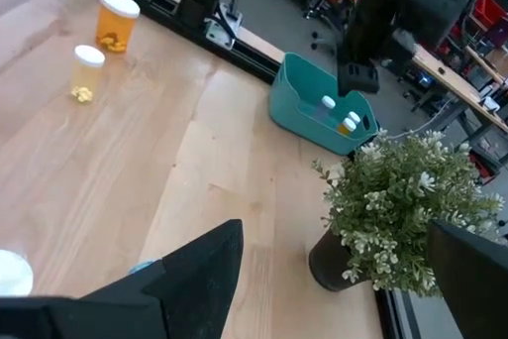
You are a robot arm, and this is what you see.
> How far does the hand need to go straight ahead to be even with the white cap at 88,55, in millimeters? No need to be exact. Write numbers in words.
Two hundred fifty-six millimetres
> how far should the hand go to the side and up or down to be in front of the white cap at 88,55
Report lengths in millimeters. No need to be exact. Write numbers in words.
Left two hundred thirty-two millimetres, up fifty-eight millimetres
